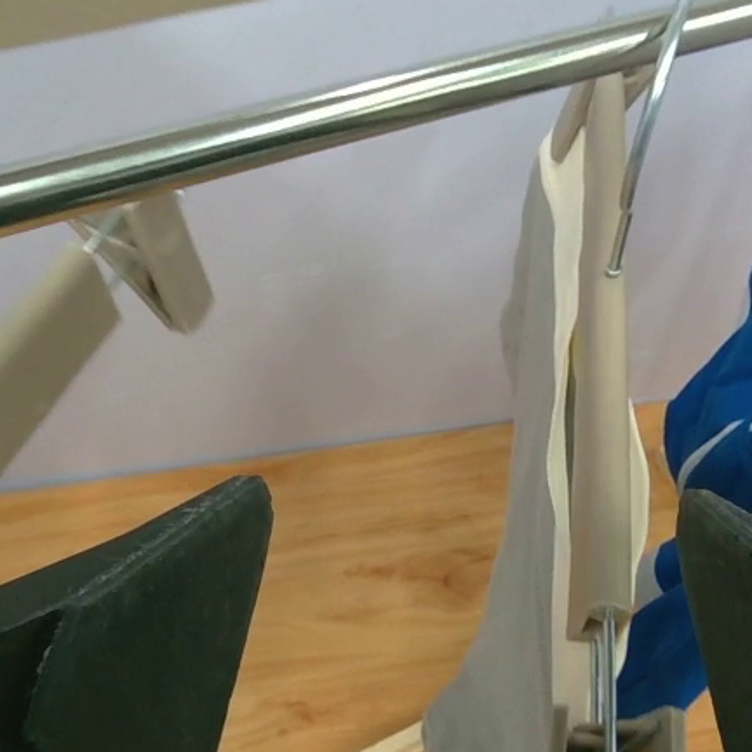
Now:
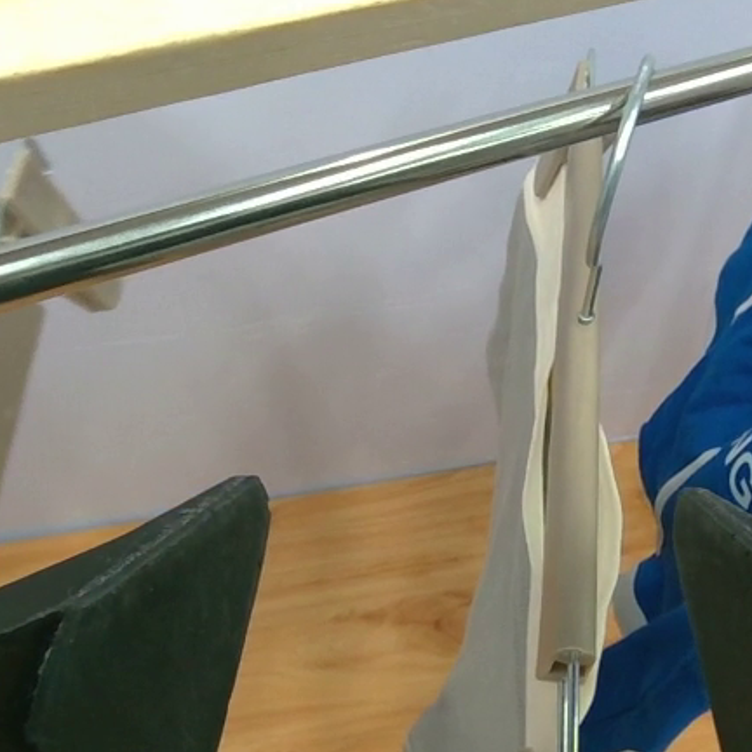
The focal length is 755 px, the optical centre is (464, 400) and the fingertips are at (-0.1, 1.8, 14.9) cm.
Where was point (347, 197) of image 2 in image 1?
[354, 128]
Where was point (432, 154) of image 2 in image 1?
[451, 82]
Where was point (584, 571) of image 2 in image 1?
[615, 533]
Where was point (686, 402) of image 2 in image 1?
[714, 377]
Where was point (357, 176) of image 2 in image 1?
[367, 105]
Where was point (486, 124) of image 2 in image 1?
[509, 53]
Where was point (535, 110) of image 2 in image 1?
[562, 40]
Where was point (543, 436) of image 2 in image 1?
[566, 400]
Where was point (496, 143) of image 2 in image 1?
[522, 72]
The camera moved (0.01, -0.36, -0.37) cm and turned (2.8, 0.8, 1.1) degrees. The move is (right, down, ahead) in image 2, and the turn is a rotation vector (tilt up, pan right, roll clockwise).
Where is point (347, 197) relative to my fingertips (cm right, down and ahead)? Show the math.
In image 1: (354, 128)
Lens distortion: small
Corrected for the turn = (354, 128) rotated by (-2.8, -0.8, -1.1) degrees = (340, 171)
Parallax in y = 171 - 197 = -26 px
Pixels from centre = 171 - 400 = -229 px
Depth = (focal length * move down - pixels from centre * move ahead) / parallax = (755 * (-0.36) - (-229) * (-0.37)) / (-26) = (-271.8 - 84.73) / (-26) = -356.53 / (-26) = 13.7 cm
Right of the camera = (x - centre x) * depth / focal length = (347 - 464) * 13.7 / 755 = -2.1 cm
Down from the camera = (y - centre y) * depth / focal length = (197 - 400) * 13.7 / 755 = -3.7 cm
From the fingertips = (right, down, depth) - fingertips = (-2.1, -3.7, 13.7) - (-0.1, 1.8, 14.9) = (-2.0, -5.5, -1.2) cm
Between the fingers? no
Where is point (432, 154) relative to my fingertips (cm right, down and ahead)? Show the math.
In image 1: (451, 82)
Lens distortion: small
Corrected for the turn = (451, 82) rotated by (-2.8, -0.8, -1.1) degrees = (435, 125)
Parallax in y = 125 - 154 = -29 px
Pixels from centre = 125 - 400 = -275 px
Depth = (focal length * move down - pixels from centre * move ahead) / parallax = (755 * (-0.36) - (-275) * (-0.37)) / (-29) = (-271.8 - 101.75) / (-29) = -373.55 / (-29) = 12.9 cm
Right of the camera = (x - centre x) * depth / focal length = (432 - 464) * 12.9 / 755 = -0.5 cm
Down from the camera = (y - centre y) * depth / focal length = (154 - 400) * 12.9 / 755 = -4.2 cm
From the fingertips = (right, down, depth) - fingertips = (-0.5, -4.2, 12.9) - (-0.1, 1.8, 14.9) = (-0.4, -6.0, -2.0) cm
Between the fingers? no
